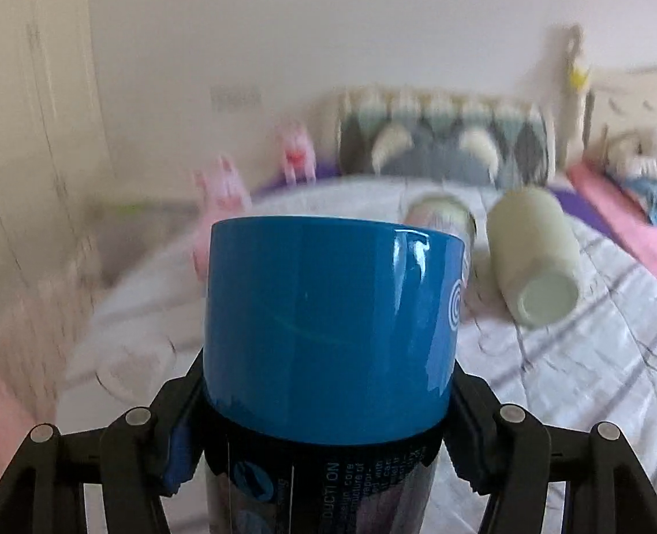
Can you tell how far the surface at x=528, y=273 is from the camera, in millimeters? Use a full sentence.

The camera is separated from the surface at x=528, y=273 by 220 millimetres.

Can you tell how far the blue-and-black cup at pixel x=330, y=352 is from the camera, in millimeters? Use a full sentence.

The camera is separated from the blue-and-black cup at pixel x=330, y=352 by 68 millimetres.

Can you tell how far the surface at x=146, y=352 is from the camera, in millimeters? Use a full sentence.

The camera is separated from the surface at x=146, y=352 by 228 millimetres.

Can you tell how far the surface at x=521, y=111 is from the camera, in millimeters? Use a full sentence.

The camera is separated from the surface at x=521, y=111 by 929 millimetres.

